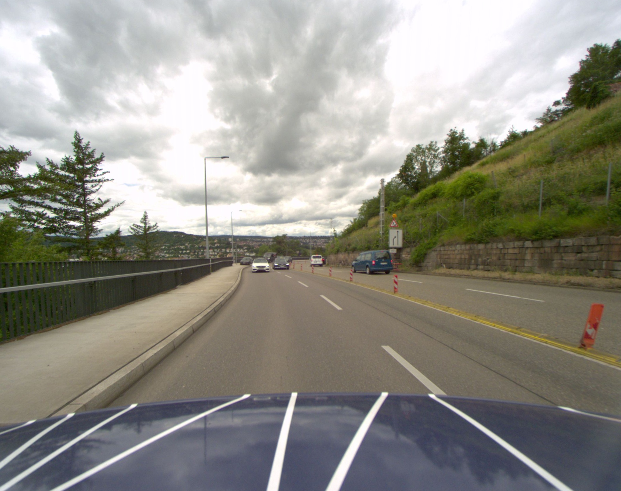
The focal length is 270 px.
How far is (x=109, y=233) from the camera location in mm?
19183

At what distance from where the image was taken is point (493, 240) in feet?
47.9

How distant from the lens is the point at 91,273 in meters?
6.12

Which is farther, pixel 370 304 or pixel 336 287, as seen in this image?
pixel 336 287

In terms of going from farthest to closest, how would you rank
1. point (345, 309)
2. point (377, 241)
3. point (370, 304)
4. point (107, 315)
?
point (377, 241), point (370, 304), point (345, 309), point (107, 315)

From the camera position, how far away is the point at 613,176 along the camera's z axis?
11.4 metres

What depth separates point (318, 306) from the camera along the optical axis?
9.05 meters

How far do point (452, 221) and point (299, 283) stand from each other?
37.7ft

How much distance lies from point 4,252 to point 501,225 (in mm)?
19304

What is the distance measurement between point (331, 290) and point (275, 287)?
10.7 ft

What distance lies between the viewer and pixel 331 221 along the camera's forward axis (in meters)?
54.4

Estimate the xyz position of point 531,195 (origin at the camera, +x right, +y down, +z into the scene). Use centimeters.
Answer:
(1164, -261, 1510)

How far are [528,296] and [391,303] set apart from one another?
5103 millimetres

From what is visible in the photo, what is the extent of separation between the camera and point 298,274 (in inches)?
935

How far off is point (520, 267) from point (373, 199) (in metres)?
41.5

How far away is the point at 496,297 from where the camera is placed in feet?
32.3

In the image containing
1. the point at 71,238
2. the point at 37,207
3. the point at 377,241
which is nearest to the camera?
the point at 37,207

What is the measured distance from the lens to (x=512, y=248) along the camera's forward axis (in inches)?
521

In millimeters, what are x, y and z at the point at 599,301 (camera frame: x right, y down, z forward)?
(8812, 1724, 8663)

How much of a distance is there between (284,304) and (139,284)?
483 cm

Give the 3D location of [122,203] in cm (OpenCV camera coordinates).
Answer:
(-1434, -318, 1967)

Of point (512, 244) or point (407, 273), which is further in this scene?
point (407, 273)
